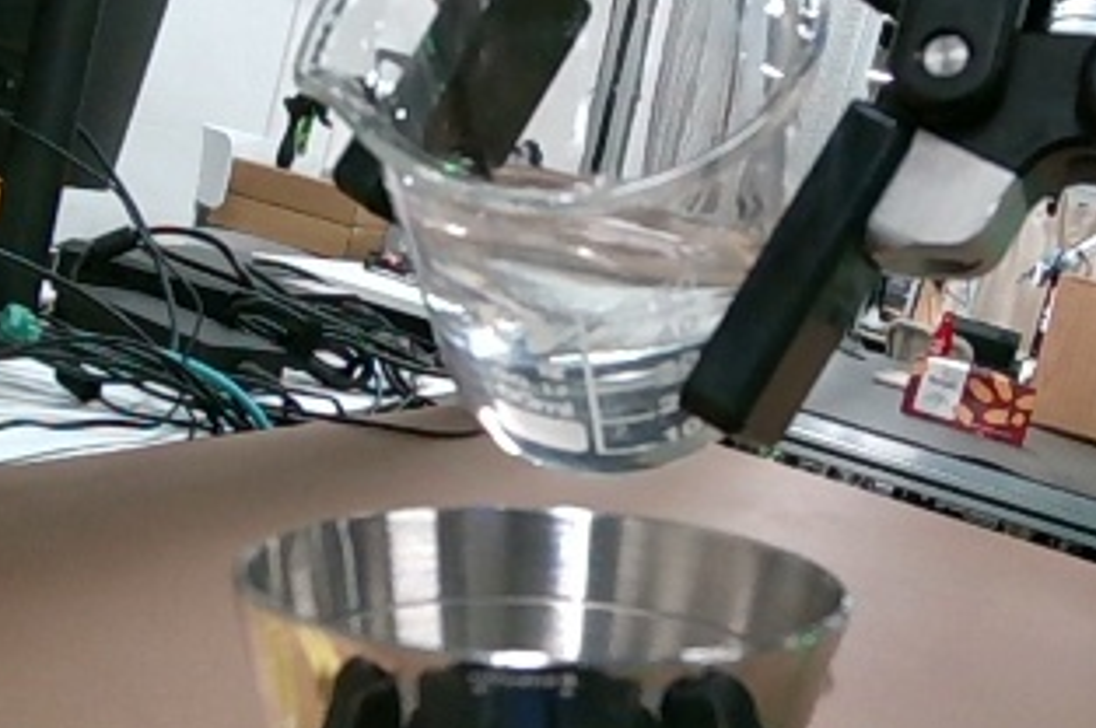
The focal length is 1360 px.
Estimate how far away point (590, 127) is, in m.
0.163
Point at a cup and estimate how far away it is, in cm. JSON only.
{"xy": [565, 50], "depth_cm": 16.5}
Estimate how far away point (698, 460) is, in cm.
120.1
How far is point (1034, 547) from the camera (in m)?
1.223
